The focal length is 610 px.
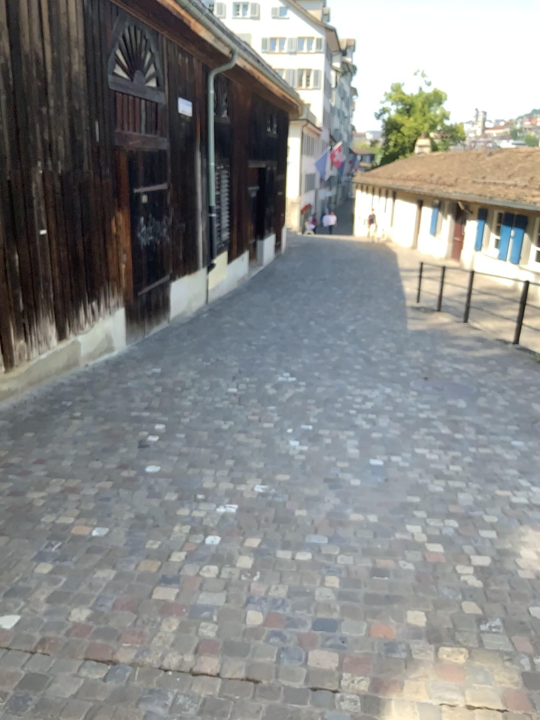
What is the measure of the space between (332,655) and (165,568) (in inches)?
36.4

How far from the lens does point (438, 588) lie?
2680 millimetres

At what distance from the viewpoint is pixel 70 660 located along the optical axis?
2184 mm

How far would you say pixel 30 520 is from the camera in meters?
3.23

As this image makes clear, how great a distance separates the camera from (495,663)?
7.21ft

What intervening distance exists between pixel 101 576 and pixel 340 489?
1.58 m

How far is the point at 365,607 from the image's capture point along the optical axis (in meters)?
2.51

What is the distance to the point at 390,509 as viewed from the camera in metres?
3.49

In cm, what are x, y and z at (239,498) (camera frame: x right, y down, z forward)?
(-19, 83, 359)

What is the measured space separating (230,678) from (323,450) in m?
2.45

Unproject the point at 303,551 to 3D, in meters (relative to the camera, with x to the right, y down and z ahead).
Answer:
(0.16, 0.94, 2.96)

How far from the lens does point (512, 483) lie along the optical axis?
3.93 m

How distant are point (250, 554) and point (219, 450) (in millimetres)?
1517

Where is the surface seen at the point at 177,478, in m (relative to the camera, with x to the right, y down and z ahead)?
(-0.60, 0.77, 3.86)

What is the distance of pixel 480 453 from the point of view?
14.8 ft

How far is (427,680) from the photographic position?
6.90ft
